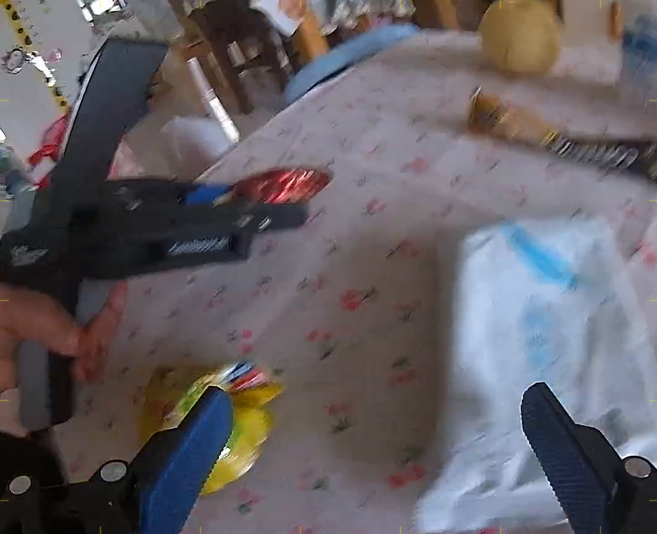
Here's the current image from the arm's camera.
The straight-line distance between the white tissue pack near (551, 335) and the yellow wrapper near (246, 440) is 13.4cm.
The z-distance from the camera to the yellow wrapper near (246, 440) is 14.4cm.
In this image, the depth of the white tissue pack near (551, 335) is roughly 13.8cm.
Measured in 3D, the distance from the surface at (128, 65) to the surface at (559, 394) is 22.1cm.
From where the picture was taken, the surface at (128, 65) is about 12.8cm away.
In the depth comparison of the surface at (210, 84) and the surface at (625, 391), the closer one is the surface at (625, 391).
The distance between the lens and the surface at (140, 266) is 15.2cm.
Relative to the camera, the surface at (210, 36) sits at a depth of 139.2cm.
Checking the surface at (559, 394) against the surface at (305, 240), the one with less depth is the surface at (559, 394).
